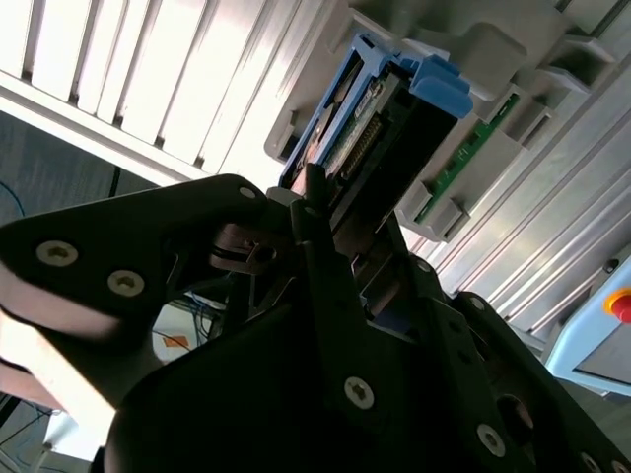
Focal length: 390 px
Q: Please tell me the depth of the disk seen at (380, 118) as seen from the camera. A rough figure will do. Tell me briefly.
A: The disk seen at (380, 118) sits about 12 cm away.
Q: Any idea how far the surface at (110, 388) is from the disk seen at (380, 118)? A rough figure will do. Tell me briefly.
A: 10 cm
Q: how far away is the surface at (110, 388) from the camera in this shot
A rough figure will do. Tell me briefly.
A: It's about 6 cm away.
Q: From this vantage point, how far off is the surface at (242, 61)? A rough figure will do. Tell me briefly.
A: Depth: 33 cm.
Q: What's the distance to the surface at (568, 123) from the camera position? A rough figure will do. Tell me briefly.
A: Estimated at 35 cm.
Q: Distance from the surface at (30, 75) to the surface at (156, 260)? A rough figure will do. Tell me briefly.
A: Roughly 37 cm in a straight line.
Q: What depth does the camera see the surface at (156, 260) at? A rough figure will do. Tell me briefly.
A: Somewhere near 8 cm.
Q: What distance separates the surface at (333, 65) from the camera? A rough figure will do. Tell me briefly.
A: I'd say 32 cm.
